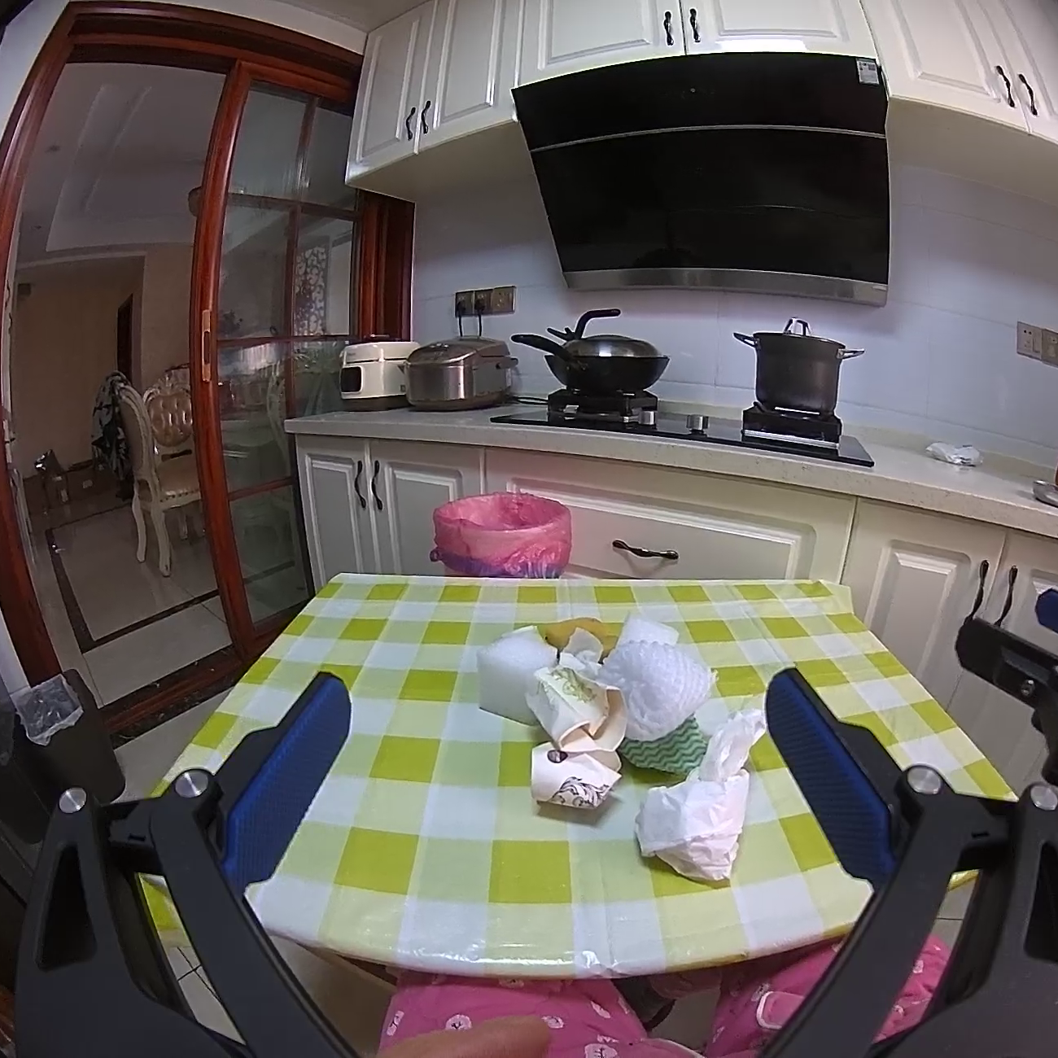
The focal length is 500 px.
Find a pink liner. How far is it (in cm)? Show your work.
Pixel: (502, 534)
Edge pixels: (432, 535), (572, 535)
Size in the image = 572 - 432 = 140 px
Real size ≈ 23.9 cm
Distance = focal length * real size / size in the image = 500 * 23.9 / 140 = 85.4 cm
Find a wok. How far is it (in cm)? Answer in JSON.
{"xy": [606, 363], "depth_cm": 105.8}
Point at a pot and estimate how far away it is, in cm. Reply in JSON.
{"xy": [797, 375], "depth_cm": 89.4}
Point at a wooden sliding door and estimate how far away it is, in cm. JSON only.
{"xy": [220, 391], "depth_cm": 124.9}
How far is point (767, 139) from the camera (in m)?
0.788
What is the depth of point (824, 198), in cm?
83.7
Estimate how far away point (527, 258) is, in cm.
147.9
